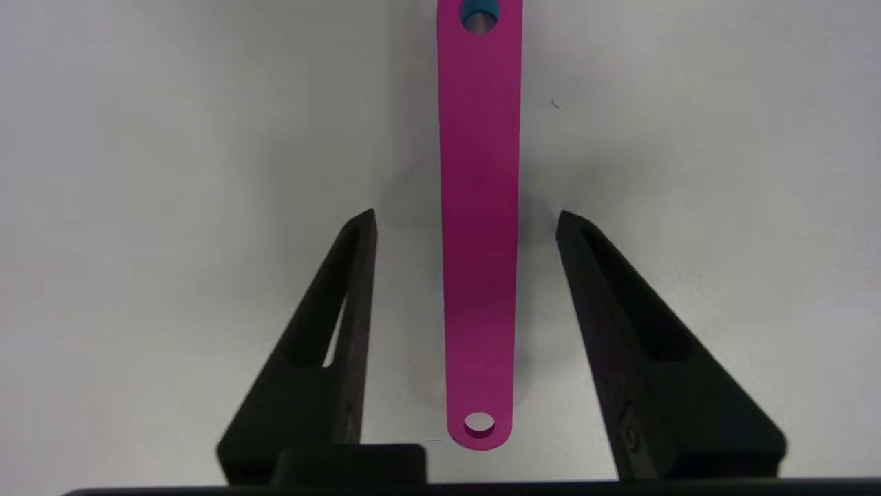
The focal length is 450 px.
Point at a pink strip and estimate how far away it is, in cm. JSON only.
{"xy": [478, 57], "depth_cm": 10.3}
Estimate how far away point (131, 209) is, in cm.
14.3
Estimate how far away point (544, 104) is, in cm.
12.1
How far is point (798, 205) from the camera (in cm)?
12.2
